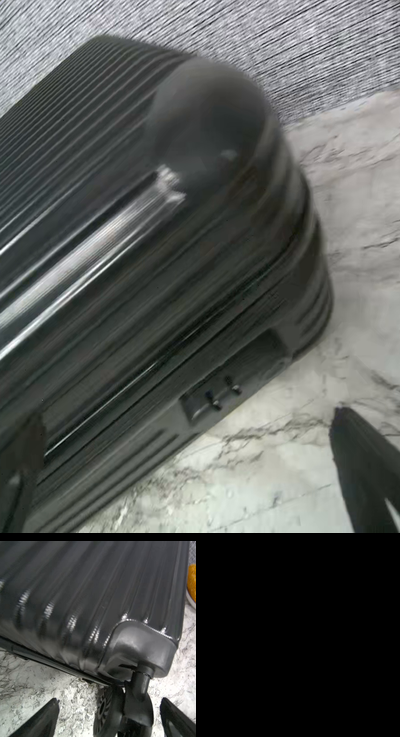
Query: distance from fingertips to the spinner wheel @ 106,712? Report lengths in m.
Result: About 0.008 meters straight-line.
